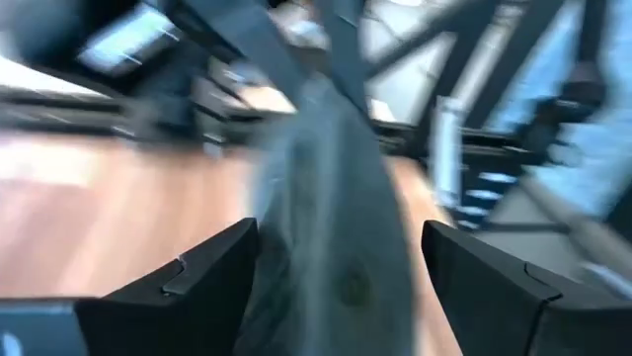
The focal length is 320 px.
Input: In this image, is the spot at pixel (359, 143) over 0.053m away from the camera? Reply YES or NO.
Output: YES.
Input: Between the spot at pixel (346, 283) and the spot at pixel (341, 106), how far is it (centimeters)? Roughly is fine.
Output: Roughly 5cm.
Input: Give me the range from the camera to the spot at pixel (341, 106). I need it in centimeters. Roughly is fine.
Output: Roughly 10cm.
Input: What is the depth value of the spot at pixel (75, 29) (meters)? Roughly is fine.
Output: Roughly 0.11m.
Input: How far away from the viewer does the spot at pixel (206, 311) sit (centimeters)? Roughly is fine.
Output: Roughly 7cm.
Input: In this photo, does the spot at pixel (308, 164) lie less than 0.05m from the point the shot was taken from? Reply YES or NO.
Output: NO.
